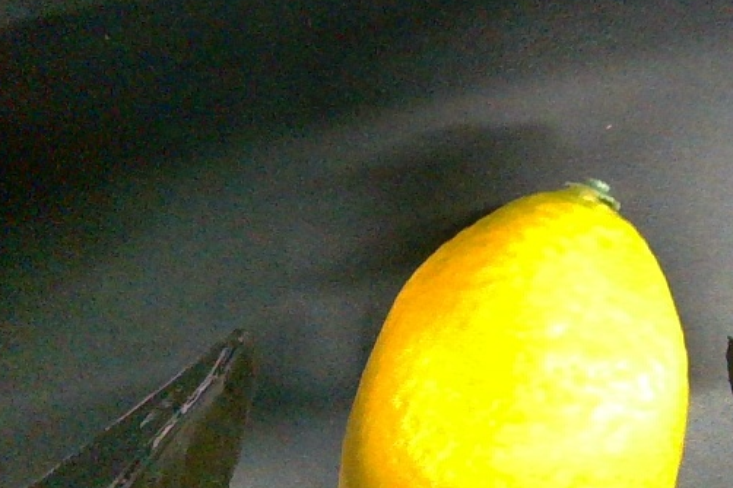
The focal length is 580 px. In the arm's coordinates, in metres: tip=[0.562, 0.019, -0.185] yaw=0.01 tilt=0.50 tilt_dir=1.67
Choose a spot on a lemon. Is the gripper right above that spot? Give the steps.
Lemon: at (522, 376)
Spot straight below the gripper: (485, 352)
Offset right in the picture ≈ 0.004 m
Offset up in the picture ≈ 0.003 m
Picture right, in the arm's axes = (cos(yaw), sin(yaw)) = (cos(0.01), sin(0.01)) = (1.000, 0.010)
Picture up, in the arm's axes = (-sin(yaw), cos(yaw)) = (-0.010, 1.000)
Move = offset right × picture right + offset up × picture up = 0.004 × (1.000, 0.010) + 0.003 × (-0.010, 1.000) = (0.004, 0.003) m
New position = tip + move = (0.562, 0.019) + (0.004, 0.003) = (0.566, 0.022) m
Distance to move = √(0.004² + 0.003²) = 0.005 m
Lined up (within 0.02 m)? 0.005 < 0.02, so yes
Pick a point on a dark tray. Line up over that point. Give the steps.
Dark tray: at (412, 38)
Spot straight below the gripper: (485, 352)
Offset right in the picture ≈ -0.016 m
Offset up in the picture ≈ 0.060 m
Picture right, in the arm's axes = (cos(yaw), sin(yaw)) = (cos(0.01), sin(0.01)) = (1.000, 0.010)
Picture up, in the arm's axes = (-sin(yaw), cos(yaw)) = (-0.010, 1.000)
Move = offset right × picture right + offset up × picture up = -0.016 × (1.000, 0.010) + 0.060 × (-0.010, 1.000) = (-0.017, 0.060) m
New position = tip + move = (0.562, 0.019) + (-0.017, 0.060) = (0.545, 0.079) m
Distance to move = √((-0.017)² + 0.060²) = 0.062 m
Lined up already (within 0.02 m)? 0.062 ≥ 0.02, so no
